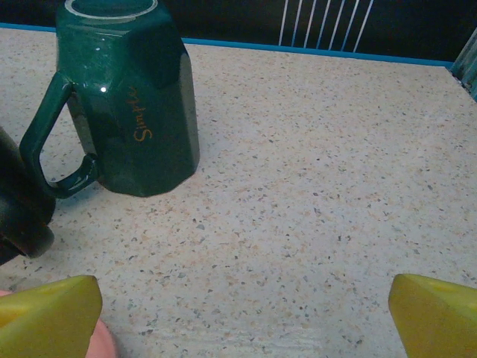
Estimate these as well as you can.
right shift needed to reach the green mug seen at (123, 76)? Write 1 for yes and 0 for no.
0

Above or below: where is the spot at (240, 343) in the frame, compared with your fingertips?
Below

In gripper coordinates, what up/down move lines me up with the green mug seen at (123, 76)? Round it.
5 centimetres up

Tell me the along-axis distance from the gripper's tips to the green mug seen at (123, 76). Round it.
Approx. 9 centimetres

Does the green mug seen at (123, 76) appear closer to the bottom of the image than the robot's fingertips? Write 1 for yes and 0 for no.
0

